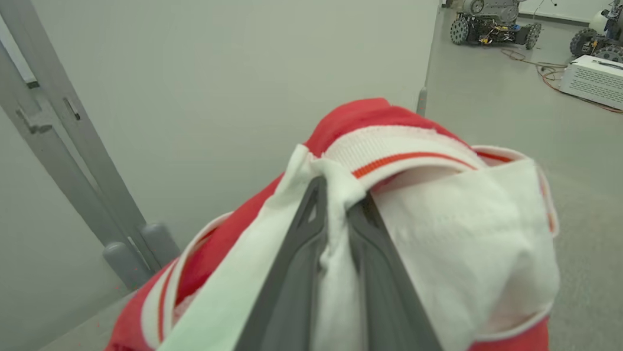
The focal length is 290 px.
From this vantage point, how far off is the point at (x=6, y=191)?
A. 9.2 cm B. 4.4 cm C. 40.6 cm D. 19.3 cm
C
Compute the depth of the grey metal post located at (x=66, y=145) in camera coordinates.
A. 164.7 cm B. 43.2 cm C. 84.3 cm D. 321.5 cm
B
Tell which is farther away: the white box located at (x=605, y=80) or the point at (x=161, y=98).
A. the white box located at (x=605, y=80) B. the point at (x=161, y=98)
A
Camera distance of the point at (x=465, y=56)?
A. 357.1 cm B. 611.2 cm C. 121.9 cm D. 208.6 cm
D
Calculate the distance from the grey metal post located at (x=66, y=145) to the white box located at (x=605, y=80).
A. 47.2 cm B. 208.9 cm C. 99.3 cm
B
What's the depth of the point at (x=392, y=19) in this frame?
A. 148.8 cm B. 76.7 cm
B
